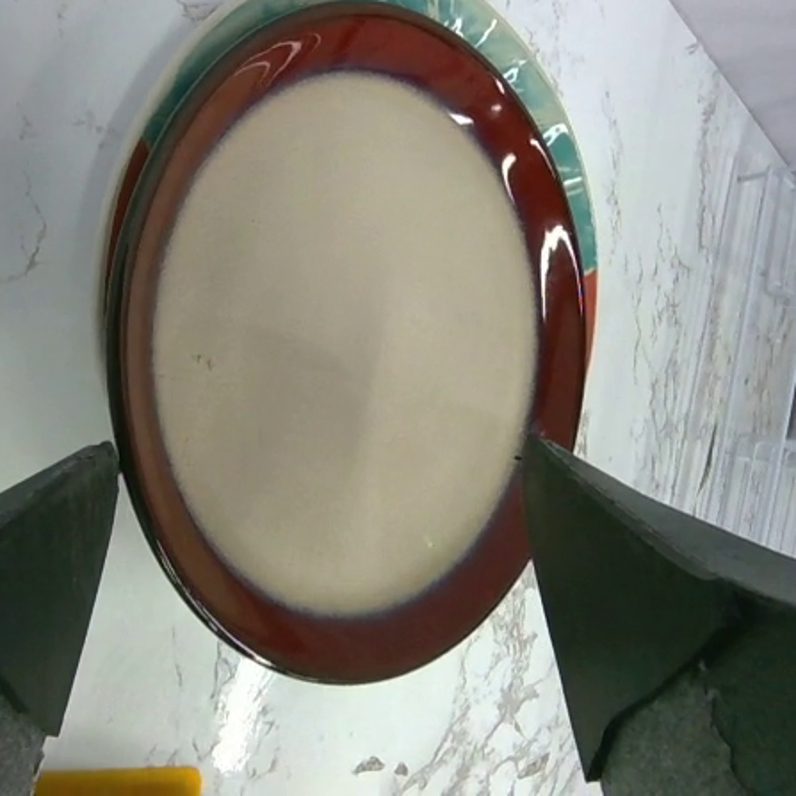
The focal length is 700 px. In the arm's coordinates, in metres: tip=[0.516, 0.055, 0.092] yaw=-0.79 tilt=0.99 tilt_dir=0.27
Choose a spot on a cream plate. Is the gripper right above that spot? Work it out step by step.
Cream plate: pixel (349, 351)
Where the gripper would land: (203, 429)
Offset right in the image ~ 0.055 m
Offset up in the image ~ 0.020 m
Image right, in the arm's axes = (cos(yaw), sin(yaw)) = (cos(-0.79), sin(-0.79)) = (0.704, -0.710)
Image up, in the arm's axes = (-sin(yaw), cos(yaw)) = (0.710, 0.704)
Move = offset right * image right + offset up * image up = 0.055 * (0.704, -0.710) + 0.020 * (0.710, 0.704) = (0.053, -0.025) m
Goal = tip + move = (0.516, 0.055) + (0.053, -0.025) = (0.569, 0.030) m
Distance to move = sqrt(0.053**2 + (-0.025)**2) = 0.059 m
Lined up (within 0.02 m)? 0.059 >= 0.02, so no
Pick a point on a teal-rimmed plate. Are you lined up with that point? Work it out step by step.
Teal-rimmed plate: pixel (527, 66)
Where the gripper would land: (203, 429)
Offset right in the image ~ 0.133 m
Offset up in the image ~ 0.124 m
Image right, in the arm's axes = (cos(yaw), sin(yaw)) = (cos(-0.79), sin(-0.79)) = (0.704, -0.710)
Image up, in the arm's axes = (-sin(yaw), cos(yaw)) = (0.710, 0.704)
Move = offset right * image right + offset up * image up = 0.133 * (0.704, -0.710) + 0.124 * (0.710, 0.704) = (0.182, -0.007) m
Goal = tip + move = (0.516, 0.055) + (0.182, -0.007) = (0.698, 0.048) m
Distance to move = sqrt(0.182**2 + (-0.007)**2) = 0.182 m
Lined up (within 0.02 m)? 0.182 >= 0.02, so no
